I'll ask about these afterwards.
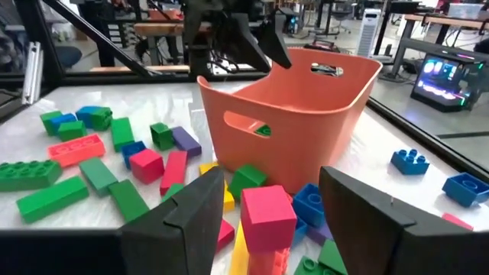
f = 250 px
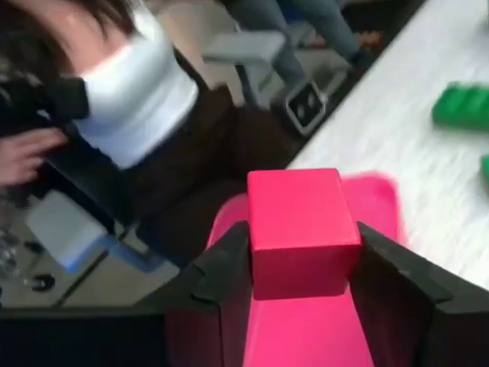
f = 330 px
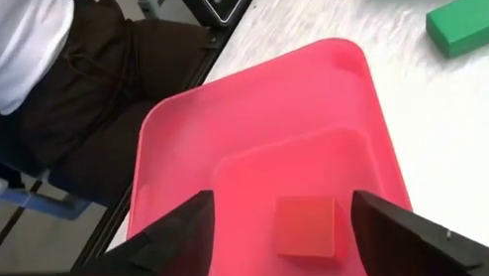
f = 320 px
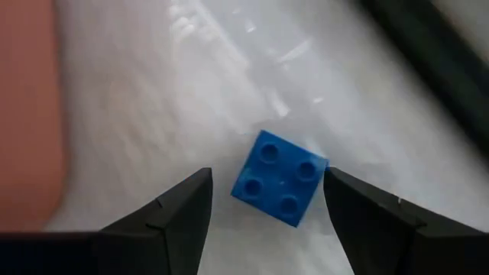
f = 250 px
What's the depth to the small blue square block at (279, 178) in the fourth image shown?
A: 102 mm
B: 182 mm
A
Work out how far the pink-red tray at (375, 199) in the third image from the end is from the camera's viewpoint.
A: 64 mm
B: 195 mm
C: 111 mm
B
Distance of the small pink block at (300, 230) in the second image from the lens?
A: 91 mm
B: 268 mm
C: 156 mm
A
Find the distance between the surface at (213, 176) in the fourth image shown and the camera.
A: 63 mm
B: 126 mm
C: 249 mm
B
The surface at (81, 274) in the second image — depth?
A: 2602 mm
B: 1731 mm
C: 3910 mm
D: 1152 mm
B
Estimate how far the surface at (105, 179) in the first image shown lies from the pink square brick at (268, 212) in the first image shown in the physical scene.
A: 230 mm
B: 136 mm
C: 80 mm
A
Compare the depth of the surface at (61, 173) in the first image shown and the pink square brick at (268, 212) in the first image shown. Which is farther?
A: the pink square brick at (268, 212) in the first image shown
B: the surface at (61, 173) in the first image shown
B
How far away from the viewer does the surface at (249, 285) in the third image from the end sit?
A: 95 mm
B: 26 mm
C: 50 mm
A
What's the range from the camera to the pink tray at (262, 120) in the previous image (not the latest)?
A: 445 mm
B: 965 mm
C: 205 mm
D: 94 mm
C
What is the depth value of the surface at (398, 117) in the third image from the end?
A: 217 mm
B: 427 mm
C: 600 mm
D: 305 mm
D
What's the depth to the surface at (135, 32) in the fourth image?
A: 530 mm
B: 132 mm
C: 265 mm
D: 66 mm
B
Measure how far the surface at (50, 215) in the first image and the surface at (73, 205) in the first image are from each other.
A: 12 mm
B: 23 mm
B
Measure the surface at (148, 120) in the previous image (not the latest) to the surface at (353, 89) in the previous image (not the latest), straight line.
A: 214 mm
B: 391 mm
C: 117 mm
C
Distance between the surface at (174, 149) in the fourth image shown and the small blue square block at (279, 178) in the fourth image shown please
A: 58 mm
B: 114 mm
A
